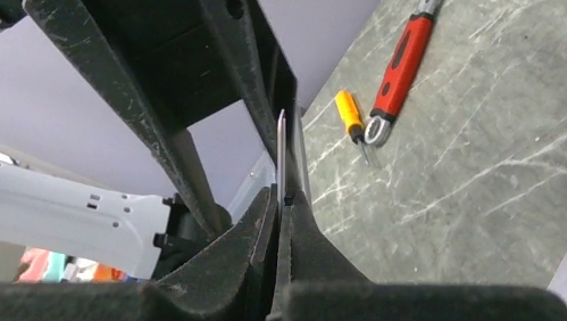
how far away is pixel x=485, y=66 from the camera in this shot
[inches]
Answer:
14.5
Need depth of pixel x=205, y=39 from the camera. [inches]
Answer:
8.6
Camera-wise, pixel x=141, y=42 or pixel x=369, y=64, which is closer?
Answer:
pixel x=141, y=42
how far away is pixel x=89, y=255 from the camera in this shot
[inches]
Answer:
17.4
checking depth order, pixel x=497, y=108 or pixel x=399, y=125 nearer the camera?
Answer:
pixel x=497, y=108
